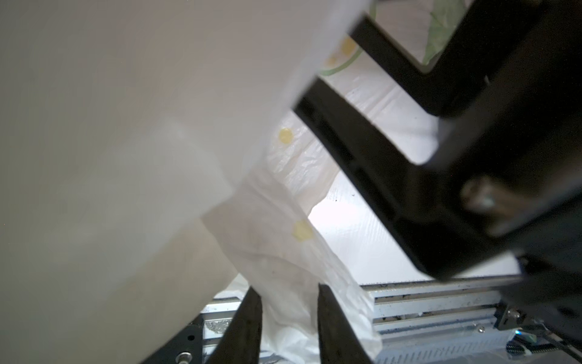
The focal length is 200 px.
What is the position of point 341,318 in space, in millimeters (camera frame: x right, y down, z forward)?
(18, 46, 72)

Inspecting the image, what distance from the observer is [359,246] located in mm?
214

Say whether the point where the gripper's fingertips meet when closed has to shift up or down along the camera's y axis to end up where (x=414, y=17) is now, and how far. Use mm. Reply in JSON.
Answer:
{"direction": "up", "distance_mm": 175}

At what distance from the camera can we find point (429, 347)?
0.284 meters

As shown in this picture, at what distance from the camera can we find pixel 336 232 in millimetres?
203

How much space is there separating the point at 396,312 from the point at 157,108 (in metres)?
0.320

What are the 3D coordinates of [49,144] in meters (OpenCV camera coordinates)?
(-0.156, -0.022, 0.131)

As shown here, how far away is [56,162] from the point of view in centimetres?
13.4

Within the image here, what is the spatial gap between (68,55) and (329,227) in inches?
8.61

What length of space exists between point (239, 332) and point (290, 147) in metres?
0.124

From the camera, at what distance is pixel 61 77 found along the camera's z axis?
123 millimetres

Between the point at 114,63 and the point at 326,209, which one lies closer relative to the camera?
the point at 114,63

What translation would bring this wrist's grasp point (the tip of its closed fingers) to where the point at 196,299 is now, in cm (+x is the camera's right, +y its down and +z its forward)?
(-8.4, 4.9, 8.8)

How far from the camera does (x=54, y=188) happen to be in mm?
137

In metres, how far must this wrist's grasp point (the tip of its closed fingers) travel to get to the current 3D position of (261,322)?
0.017

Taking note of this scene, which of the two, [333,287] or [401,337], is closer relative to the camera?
[333,287]

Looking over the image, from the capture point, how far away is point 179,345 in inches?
7.45

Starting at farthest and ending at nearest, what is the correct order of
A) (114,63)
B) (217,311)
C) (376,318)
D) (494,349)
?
(494,349), (376,318), (217,311), (114,63)

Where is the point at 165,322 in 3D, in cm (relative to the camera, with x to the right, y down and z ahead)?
(-11.0, 11.6, 17.8)

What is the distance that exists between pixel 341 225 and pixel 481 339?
31.9cm

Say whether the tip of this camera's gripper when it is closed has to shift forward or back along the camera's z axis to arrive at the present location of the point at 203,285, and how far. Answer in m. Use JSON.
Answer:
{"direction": "forward", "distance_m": 0.085}

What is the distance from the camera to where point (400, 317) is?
262 mm

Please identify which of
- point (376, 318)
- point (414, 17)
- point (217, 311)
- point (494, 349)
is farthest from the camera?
point (494, 349)

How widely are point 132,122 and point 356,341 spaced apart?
0.553 feet

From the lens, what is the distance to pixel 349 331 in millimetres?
68

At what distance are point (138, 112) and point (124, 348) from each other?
0.187 m
